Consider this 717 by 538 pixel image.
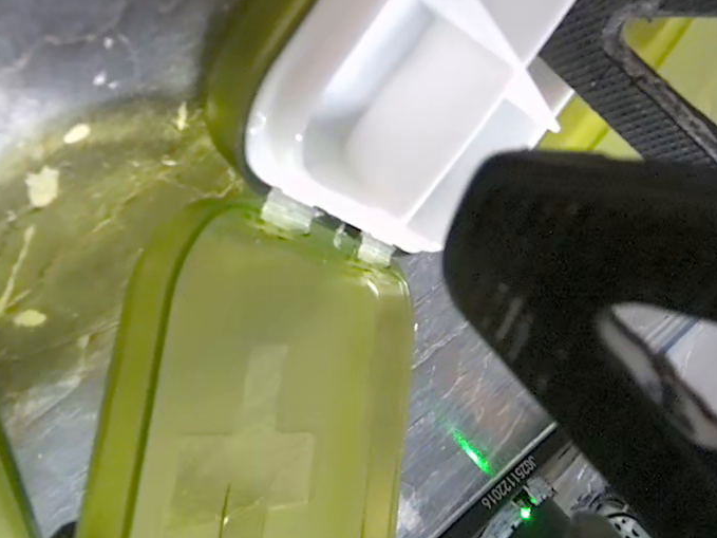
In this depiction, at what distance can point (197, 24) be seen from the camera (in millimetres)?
83

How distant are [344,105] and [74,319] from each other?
0.05 m

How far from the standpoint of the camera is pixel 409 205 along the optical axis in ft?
0.36

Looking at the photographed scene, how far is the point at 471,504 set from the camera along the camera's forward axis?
39.4 cm

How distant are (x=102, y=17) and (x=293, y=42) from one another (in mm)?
23

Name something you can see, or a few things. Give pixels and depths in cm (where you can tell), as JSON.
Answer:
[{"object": "flat yellow-green lid", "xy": [242, 490]}, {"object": "white tray", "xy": [438, 31], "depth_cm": 9.6}]

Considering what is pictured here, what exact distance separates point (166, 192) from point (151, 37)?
0.02 meters

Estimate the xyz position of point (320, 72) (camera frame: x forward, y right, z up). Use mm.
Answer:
(85, -5, 23)

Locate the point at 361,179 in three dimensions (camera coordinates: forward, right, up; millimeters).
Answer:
(103, 0, 13)

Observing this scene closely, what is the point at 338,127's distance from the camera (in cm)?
9.6

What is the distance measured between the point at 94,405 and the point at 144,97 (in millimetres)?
54

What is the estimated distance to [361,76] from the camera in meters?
0.09

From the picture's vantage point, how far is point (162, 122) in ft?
0.29

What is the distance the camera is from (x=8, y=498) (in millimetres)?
111

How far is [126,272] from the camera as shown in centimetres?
10.3
